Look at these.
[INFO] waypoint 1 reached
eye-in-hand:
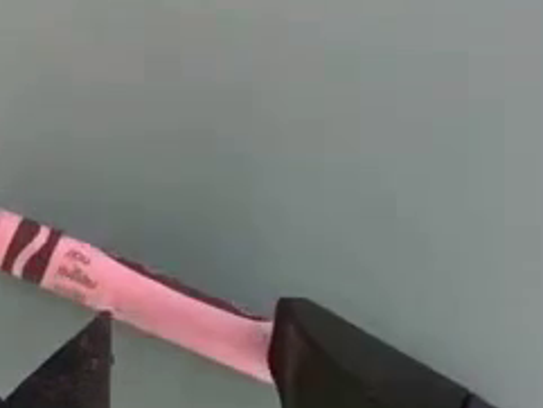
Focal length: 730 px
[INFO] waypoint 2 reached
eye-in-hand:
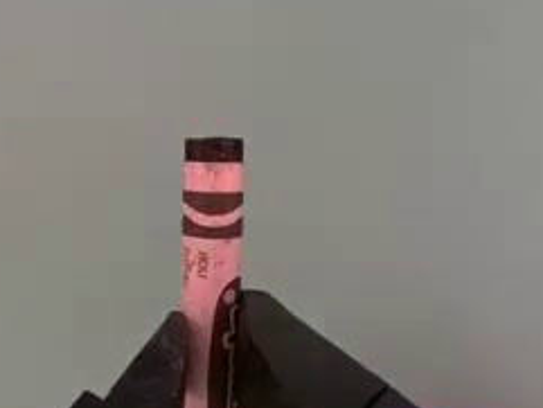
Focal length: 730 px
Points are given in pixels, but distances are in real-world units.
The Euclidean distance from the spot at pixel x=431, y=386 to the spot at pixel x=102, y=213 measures 0.141 meters.
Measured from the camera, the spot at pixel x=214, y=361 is 0.098 meters away.
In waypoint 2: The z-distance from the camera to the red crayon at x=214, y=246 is 0.100 meters.
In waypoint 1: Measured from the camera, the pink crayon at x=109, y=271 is 0.106 meters away.
